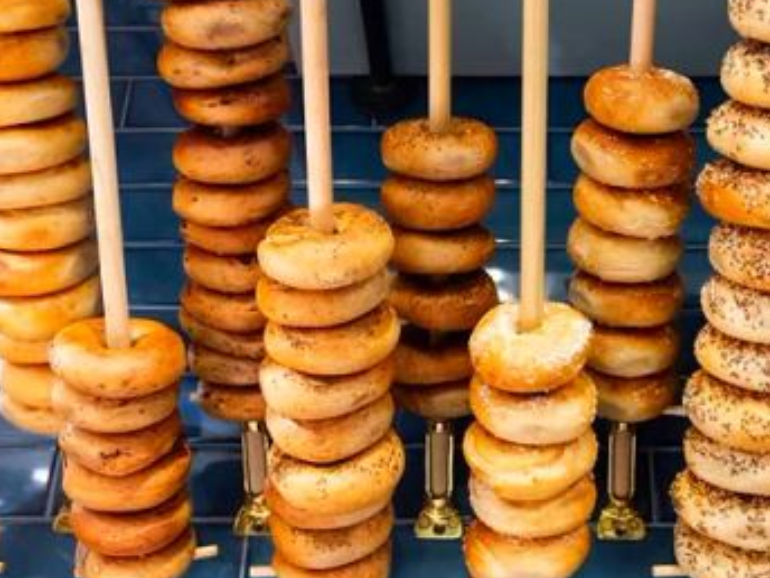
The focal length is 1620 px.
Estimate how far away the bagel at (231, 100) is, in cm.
119.8
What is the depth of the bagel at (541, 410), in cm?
113.1
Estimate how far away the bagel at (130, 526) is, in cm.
124.1
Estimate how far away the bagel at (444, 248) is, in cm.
126.0
